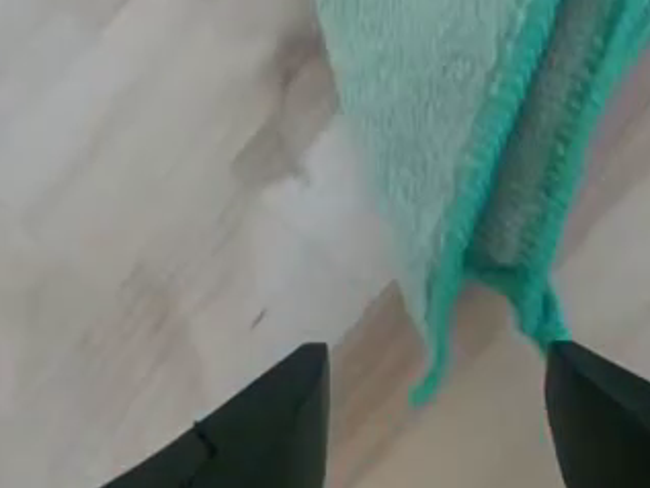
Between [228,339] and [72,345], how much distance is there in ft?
0.125

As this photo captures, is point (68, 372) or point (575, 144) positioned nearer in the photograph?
point (575, 144)

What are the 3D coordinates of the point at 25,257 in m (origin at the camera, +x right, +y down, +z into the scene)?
(-0.072, 0.003, 0.167)

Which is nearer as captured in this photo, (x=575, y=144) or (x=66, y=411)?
(x=575, y=144)

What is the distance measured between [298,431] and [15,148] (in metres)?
0.124

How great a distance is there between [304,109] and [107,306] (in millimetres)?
67

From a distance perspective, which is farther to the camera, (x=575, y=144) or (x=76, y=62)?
(x=76, y=62)

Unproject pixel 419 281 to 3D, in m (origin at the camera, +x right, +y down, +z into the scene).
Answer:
(0.022, 0.009, 0.151)

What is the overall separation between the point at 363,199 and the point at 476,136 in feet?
0.100

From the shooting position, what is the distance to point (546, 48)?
0.141 meters

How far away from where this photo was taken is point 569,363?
0.304 ft

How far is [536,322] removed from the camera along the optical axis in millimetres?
148

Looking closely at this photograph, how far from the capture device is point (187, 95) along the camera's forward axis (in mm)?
165

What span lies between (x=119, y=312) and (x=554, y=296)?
0.103 m

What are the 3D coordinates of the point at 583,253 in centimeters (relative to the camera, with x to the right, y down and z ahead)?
(6.0, 0.2, 15.0)

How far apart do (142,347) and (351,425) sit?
5.3 cm

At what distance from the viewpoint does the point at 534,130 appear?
0.144m

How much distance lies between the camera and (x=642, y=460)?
7.2 centimetres

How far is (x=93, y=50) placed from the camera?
169 mm

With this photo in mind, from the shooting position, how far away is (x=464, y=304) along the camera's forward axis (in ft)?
0.499

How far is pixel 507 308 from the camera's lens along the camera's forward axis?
0.495ft
